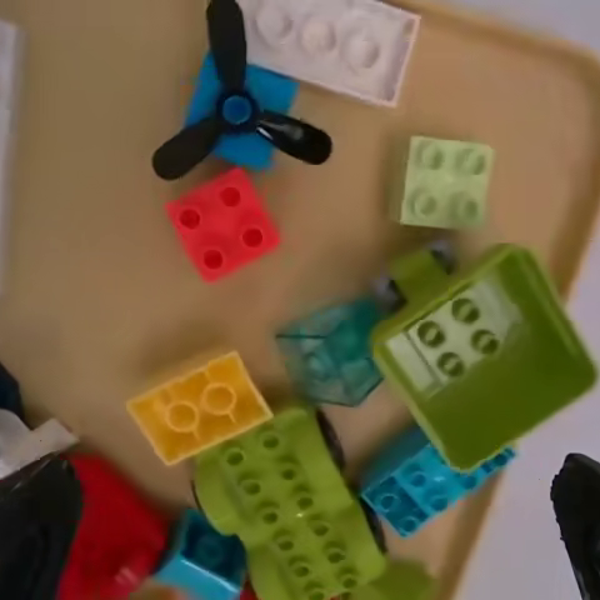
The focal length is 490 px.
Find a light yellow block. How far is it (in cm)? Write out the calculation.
Pixel: (201, 409)
Edges: (146, 436), (251, 383)
Size in the image = √((251 − 146)² + (436 − 383)²) = 118 px
True size ≈ 4.6 cm
Depth = focal length × true size / size in the image = 490 × 4.6 / 118 = 19.1 cm
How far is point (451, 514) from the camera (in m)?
0.24
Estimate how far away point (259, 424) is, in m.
0.20
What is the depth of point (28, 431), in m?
0.20
